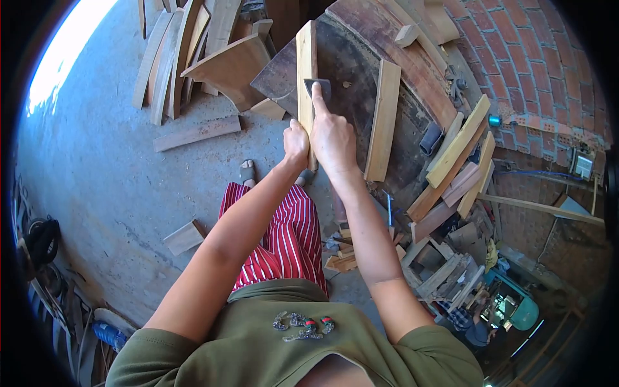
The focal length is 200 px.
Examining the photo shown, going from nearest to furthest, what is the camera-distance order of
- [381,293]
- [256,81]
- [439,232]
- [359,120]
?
[381,293]
[256,81]
[359,120]
[439,232]

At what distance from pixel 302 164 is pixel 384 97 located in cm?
26.9

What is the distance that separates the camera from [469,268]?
1145 mm

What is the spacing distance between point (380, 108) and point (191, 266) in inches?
19.33

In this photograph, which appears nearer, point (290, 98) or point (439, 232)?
point (290, 98)

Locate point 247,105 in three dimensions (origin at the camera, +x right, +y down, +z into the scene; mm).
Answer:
(-371, -488, 953)

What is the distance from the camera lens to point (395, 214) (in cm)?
144.2

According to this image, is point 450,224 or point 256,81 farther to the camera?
point 450,224

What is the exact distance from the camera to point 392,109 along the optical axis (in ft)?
1.43

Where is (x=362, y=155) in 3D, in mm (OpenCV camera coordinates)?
(120, -102, 486)

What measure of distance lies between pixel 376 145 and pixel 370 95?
0.430 feet

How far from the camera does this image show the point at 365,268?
0.31 metres

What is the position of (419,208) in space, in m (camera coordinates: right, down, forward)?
(0.330, 0.041, 0.566)

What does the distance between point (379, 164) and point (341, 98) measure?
0.19m

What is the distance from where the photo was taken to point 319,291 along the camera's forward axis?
0.38 meters

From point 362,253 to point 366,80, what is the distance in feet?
1.32

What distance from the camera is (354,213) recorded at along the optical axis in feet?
0.98

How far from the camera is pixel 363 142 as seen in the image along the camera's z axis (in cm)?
47.4

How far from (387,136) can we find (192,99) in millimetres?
1025

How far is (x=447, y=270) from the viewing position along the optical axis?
3.954 feet

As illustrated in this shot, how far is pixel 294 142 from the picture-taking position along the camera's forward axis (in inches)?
14.70

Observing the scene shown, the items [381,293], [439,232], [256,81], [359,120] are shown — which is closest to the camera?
[381,293]

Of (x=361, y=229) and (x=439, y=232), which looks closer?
(x=361, y=229)
